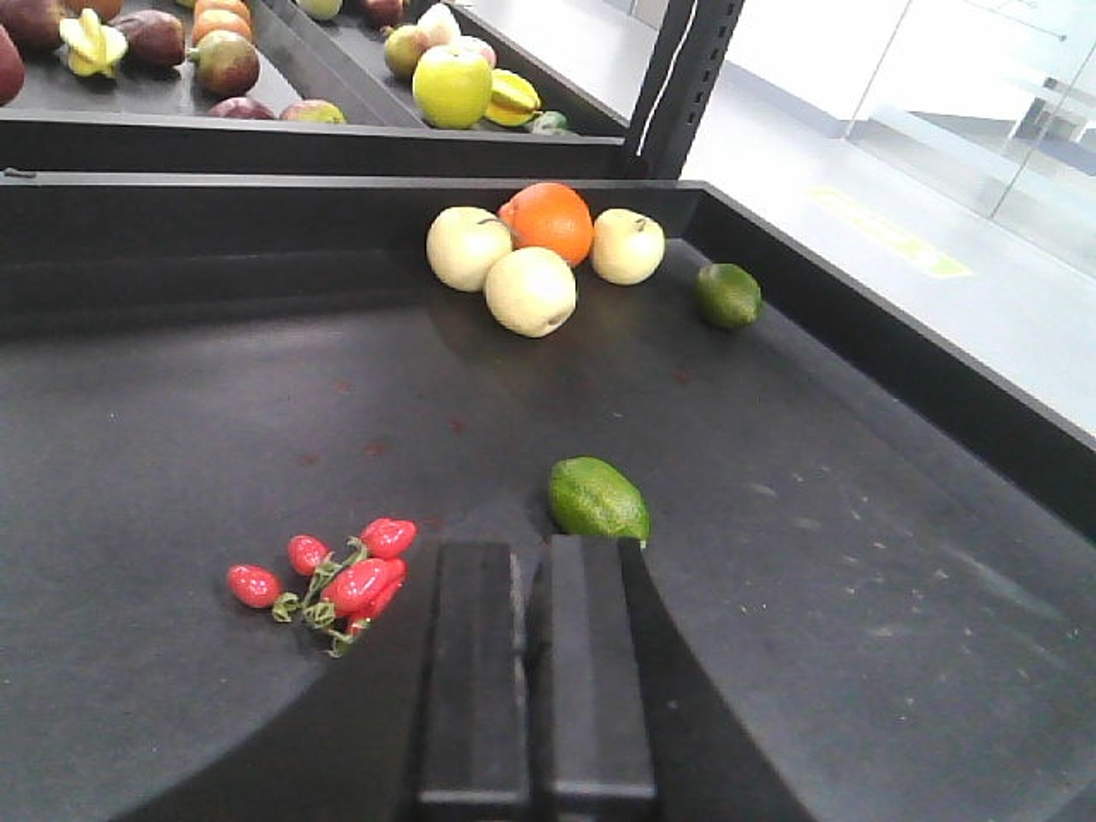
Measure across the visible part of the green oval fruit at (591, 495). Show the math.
Real size ≈ 6.3 cm
Opposite edges: (550, 492), (644, 501)
Size in pixels = √((644 − 550)² + (501 − 492)²) = 94 px
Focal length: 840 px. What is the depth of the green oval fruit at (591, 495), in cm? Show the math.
Depth = focal length × real size / size in pixels = 840 × 6.3 / 94 = 56.3 cm
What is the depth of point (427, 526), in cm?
55.6
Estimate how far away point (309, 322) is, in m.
0.719
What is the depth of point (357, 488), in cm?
57.0
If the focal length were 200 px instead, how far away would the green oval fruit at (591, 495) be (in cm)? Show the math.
Depth = focal length × real size / size in pixels = 200 × 6.3 / 94 = 13.4 cm
